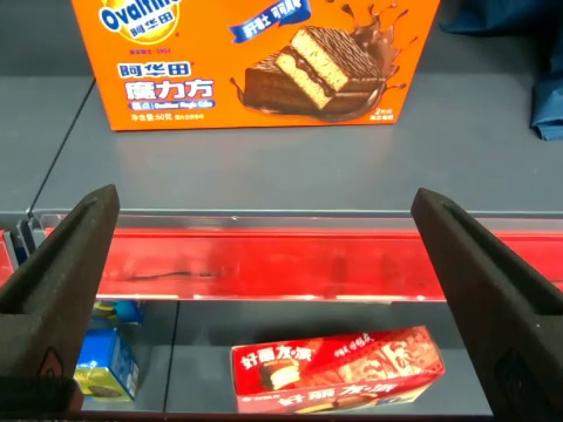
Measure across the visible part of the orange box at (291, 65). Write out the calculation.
Actual size ~ 18.8 cm
Edges: (92, 65), (416, 65)
Size in the image = 416 - 92 = 324 px
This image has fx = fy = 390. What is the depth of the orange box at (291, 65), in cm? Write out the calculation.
Distance from the camera = focal length * actual size / size in the image = 390 * 18.8 / 324 = 22.6 cm
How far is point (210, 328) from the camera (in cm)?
60.0
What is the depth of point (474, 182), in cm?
22.0
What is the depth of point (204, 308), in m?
0.619
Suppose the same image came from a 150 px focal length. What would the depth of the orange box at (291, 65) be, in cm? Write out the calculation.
Distance from the camera = focal length * actual size / size in the image = 150 * 18.8 / 324 = 8.7 cm
